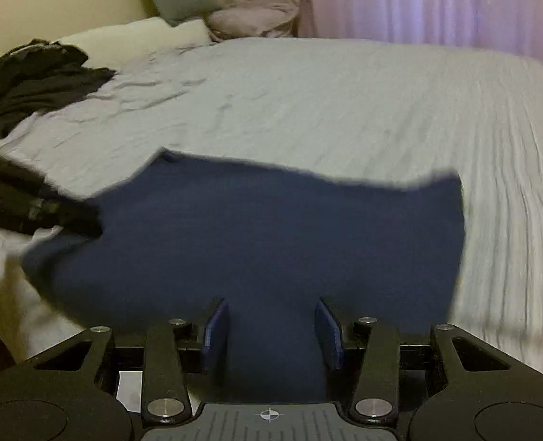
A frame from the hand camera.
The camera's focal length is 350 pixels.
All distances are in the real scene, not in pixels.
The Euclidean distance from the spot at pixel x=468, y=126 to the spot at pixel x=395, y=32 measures 166 cm.
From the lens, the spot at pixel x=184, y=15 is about 169 cm away.
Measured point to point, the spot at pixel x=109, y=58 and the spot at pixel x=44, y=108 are 70 cm apart.
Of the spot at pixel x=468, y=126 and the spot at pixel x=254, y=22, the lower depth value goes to the spot at pixel x=468, y=126.
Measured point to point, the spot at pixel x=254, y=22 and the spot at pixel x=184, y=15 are 41 cm apart.
